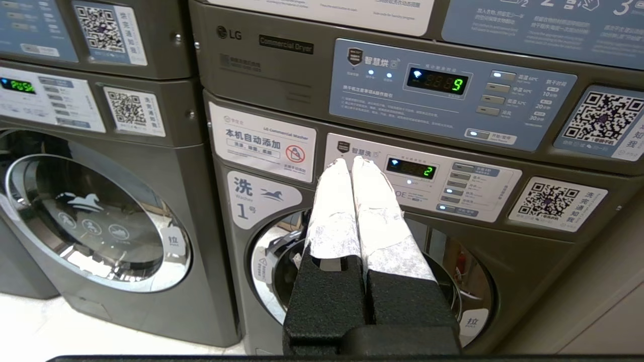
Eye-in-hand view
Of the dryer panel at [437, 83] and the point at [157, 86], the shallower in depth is the dryer panel at [437, 83].
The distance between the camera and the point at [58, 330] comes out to 115.2cm.
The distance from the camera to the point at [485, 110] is 41.5cm.
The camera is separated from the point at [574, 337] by 62.0cm.
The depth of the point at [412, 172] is 49.3cm.
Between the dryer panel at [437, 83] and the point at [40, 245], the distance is 110.6cm.
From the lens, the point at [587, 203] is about 49.0cm away.
